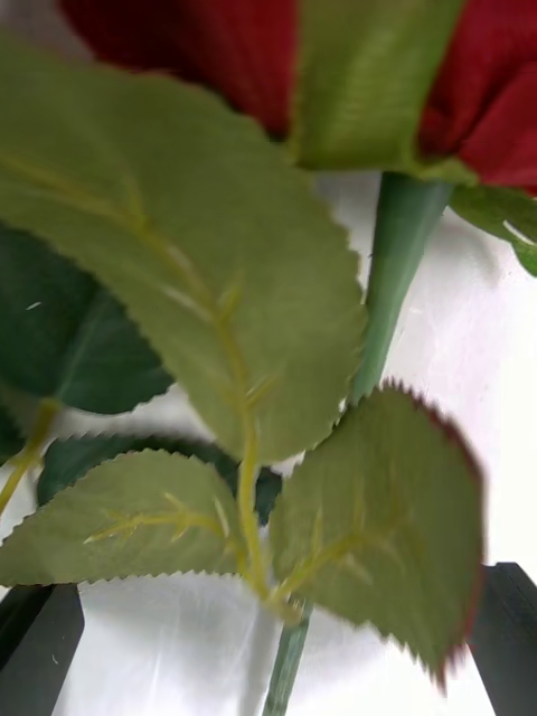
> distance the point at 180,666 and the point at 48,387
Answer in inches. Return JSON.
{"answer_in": 3.5}
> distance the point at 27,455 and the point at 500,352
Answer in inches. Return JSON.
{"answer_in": 3.9}
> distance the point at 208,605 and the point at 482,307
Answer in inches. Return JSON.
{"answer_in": 3.8}
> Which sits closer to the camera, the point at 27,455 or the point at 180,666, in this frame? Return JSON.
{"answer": "point at 27,455"}
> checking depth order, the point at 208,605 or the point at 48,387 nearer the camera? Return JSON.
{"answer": "point at 48,387"}
